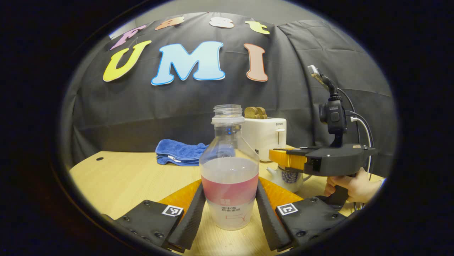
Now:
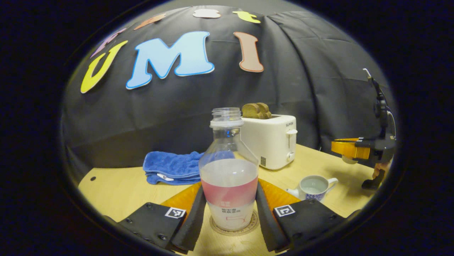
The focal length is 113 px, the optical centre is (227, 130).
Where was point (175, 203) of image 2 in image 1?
on the gripper
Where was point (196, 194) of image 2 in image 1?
on the gripper
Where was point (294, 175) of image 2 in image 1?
hidden
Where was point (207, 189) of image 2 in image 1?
on the gripper
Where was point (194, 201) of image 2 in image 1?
on the gripper
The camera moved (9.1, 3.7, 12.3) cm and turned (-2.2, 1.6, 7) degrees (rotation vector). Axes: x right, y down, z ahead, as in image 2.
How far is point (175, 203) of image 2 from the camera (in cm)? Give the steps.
In image 1: it moves with the camera, so can't triangulate
Depth ≈ 7.0 cm
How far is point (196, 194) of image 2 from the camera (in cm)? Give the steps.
In image 1: it moves with the camera, so can't triangulate
Depth ≈ 9.6 cm
